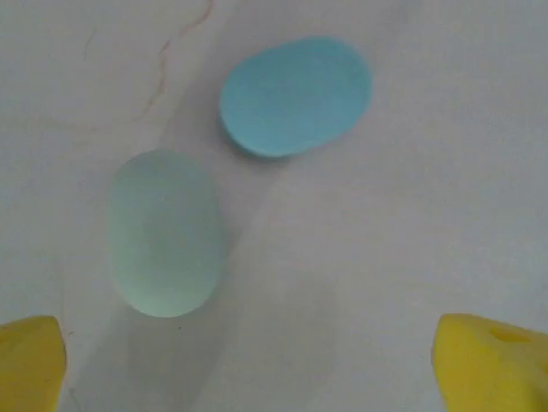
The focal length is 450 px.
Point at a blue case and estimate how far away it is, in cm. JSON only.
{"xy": [297, 109], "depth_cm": 16.8}
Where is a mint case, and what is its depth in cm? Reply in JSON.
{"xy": [164, 233], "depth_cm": 18.0}
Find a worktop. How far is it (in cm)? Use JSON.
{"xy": [12, 33], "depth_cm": 19.7}
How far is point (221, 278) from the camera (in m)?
0.180
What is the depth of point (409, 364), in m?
0.176
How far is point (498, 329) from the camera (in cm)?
7.8
